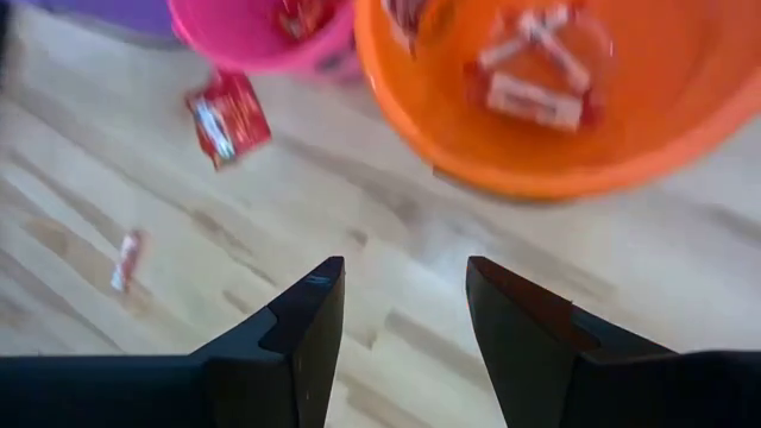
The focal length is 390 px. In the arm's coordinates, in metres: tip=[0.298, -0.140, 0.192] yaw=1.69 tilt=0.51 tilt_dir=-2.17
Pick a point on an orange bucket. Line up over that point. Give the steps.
Orange bucket: pixel (685, 76)
Spot straight below the gripper: (496, 230)
Error right in the image ≈ 0.092 m
Error up in the image ≈ 0.080 m
Image right, in the arm's axes = (cos(yaw), sin(yaw)) = (cos(1.69), sin(1.69)) = (-0.119, 0.993)
Image up, in the arm's axes = (-sin(yaw), cos(yaw)) = (-0.993, -0.119)
Move = error right × image right + error up × image up = 0.092 × (-0.119, 0.993) + 0.080 × (-0.993, -0.119) = (-0.090, 0.082) m
Target = tip + move = (0.298, -0.140) + (-0.090, 0.082) = (0.208, -0.058) m
Distance to move = √((-0.090)² + 0.082²) = 0.122 m
Lined up before moving (within 0.02 m)? 0.122 ≥ 0.02, so no
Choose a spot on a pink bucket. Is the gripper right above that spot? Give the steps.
Pink bucket: pixel (226, 27)
Spot straight below the gripper: (496, 230)
Error right in the image ≈ -0.169 m
Error up in the image ≈ 0.139 m
Image right, in the arm's axes = (cos(yaw), sin(yaw)) = (cos(1.69), sin(1.69)) = (-0.119, 0.993)
Image up, in the arm's axes = (-sin(yaw), cos(yaw)) = (-0.993, -0.119)
Move = error right × image right + error up × image up = -0.169 × (-0.119, 0.993) + 0.139 × (-0.993, -0.119) = (-0.118, -0.184) m
Target = tip + move = (0.298, -0.140) + (-0.118, -0.184) = (0.180, -0.324) m
Distance to move = √((-0.118)² + (-0.184)²) = 0.219 m
Lined up (within 0.02 m)? 0.219 ≥ 0.02, so no
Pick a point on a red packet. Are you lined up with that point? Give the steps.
Red packet: pixel (231, 123)
Spot straight below the gripper: (496, 230)
Error right in the image ≈ -0.232 m
Error up in the image ≈ 0.092 m
Image right, in the arm's axes = (cos(yaw), sin(yaw)) = (cos(1.69), sin(1.69)) = (-0.119, 0.993)
Image up, in the arm's axes = (-sin(yaw), cos(yaw)) = (-0.993, -0.119)
Move = error right × image right + error up × image up = -0.232 × (-0.119, 0.993) + 0.092 × (-0.993, -0.119) = (-0.064, -0.241) m
Target = tip + move = (0.298, -0.140) + (-0.064, -0.241) = (0.234, -0.381) m
Distance to move = √((-0.064)² + (-0.241)²) = 0.249 m
Lined up (within 0.02 m)? 0.249 ≥ 0.02, so no
